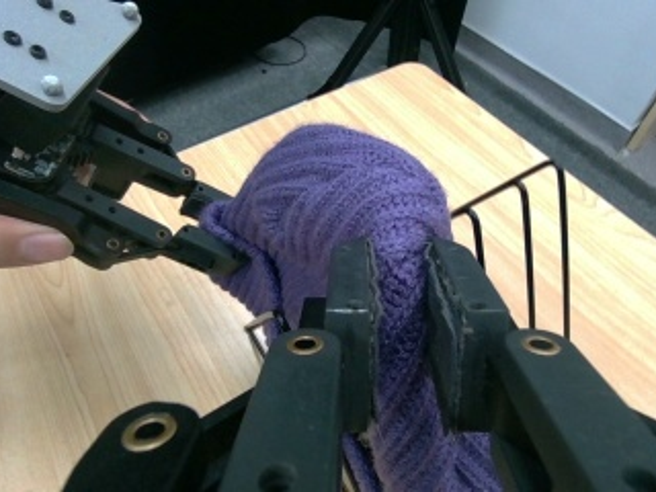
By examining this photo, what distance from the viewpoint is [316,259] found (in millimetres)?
148

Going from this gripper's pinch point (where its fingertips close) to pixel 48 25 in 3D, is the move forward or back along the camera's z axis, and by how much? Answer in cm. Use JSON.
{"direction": "forward", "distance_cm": 4.1}

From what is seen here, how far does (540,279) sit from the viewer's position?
0.375m

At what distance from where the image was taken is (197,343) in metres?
0.353

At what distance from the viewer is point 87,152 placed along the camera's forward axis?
0.213 m

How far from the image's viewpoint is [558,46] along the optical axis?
1.328 metres

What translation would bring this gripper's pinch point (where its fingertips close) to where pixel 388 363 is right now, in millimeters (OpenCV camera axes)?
(-4, 19, -16)

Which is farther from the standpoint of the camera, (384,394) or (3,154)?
(3,154)

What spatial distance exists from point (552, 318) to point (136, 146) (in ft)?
1.066

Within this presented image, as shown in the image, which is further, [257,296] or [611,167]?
[611,167]

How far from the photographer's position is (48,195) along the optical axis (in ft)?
0.624

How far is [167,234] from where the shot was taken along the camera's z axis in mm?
213

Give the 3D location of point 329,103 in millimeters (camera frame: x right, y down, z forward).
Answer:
(2, -168, 525)

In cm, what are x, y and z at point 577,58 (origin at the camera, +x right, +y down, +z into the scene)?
(75.9, -57.1, 129.5)

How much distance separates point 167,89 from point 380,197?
157.2cm

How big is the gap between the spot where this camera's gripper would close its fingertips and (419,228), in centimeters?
1.3

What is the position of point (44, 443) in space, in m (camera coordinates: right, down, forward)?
(-0.191, 0.134, 0.313)

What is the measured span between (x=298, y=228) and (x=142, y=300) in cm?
27.0

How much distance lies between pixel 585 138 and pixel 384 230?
1.509 metres

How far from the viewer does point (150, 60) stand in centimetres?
137.3

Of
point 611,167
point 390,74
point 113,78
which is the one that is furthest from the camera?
point 113,78

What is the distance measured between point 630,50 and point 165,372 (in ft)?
4.599

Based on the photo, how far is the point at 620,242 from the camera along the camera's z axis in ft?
1.298

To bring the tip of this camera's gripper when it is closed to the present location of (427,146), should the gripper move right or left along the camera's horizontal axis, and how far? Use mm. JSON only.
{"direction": "right", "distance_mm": 92}

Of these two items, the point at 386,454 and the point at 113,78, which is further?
the point at 113,78

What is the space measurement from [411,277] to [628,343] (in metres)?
0.335

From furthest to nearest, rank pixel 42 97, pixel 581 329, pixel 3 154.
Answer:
pixel 581 329
pixel 3 154
pixel 42 97
